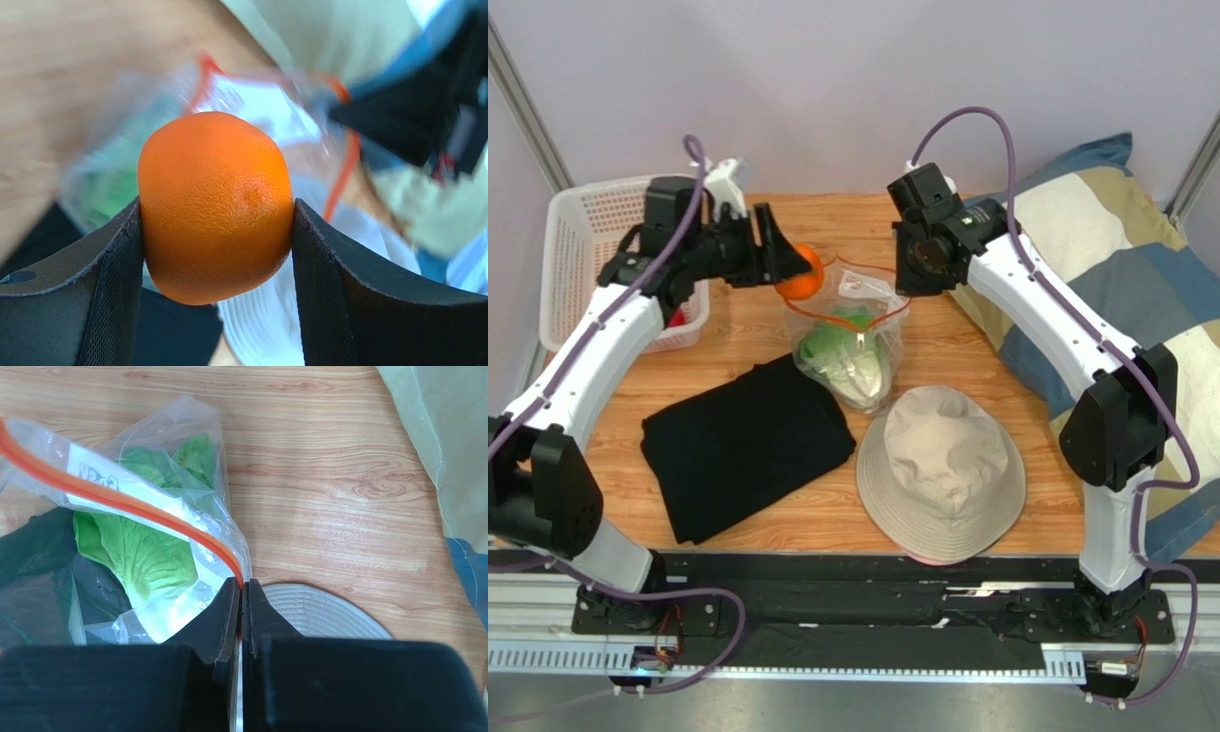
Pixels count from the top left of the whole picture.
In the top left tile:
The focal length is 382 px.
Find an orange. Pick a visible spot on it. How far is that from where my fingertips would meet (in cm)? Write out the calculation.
Where the fingertips would meet: at (220, 207), depth ≈ 14.9 cm
Orange: at (216, 207), depth ≈ 12.1 cm
Forward = object depth − fingertip depth = 12.1 − 14.9 = -2.8 cm
Right of the fingertips ≈ -0.1 cm
Down from the fingertips ≈ -0.4 cm
Distance = √(forward² + right² + down²) = √((-2.8)² + (-0.1)² + (-0.4)²) = 2.8 cm
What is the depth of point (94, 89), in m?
0.37
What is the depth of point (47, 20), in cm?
35.0
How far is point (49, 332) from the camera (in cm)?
6.0
